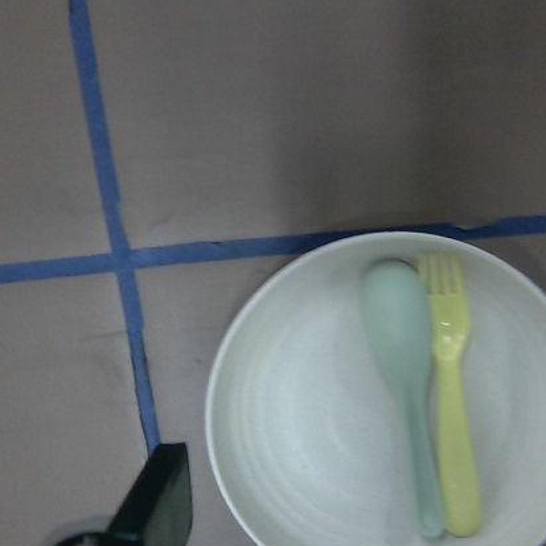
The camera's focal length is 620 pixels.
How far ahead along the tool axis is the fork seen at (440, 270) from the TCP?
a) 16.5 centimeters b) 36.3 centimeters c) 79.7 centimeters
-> a
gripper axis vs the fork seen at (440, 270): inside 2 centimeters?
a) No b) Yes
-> a
